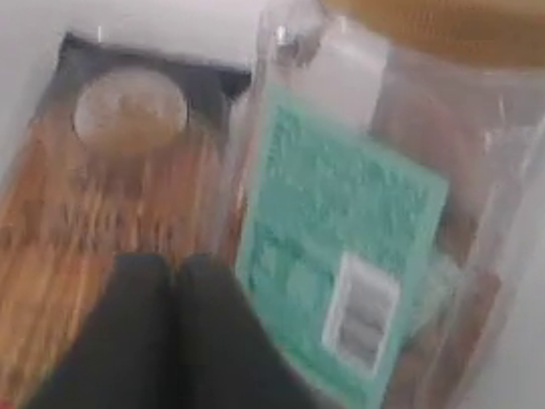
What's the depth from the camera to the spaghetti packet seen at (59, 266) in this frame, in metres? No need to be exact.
That's 0.36 m.
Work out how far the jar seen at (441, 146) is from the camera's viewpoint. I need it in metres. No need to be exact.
0.30 m from the camera.
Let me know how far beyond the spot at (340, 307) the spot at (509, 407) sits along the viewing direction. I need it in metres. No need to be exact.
The spot at (509, 407) is farther by 0.06 m.
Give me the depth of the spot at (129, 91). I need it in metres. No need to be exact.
Depth: 0.46 m.
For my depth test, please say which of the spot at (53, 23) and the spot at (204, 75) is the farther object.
The spot at (53, 23) is deeper.
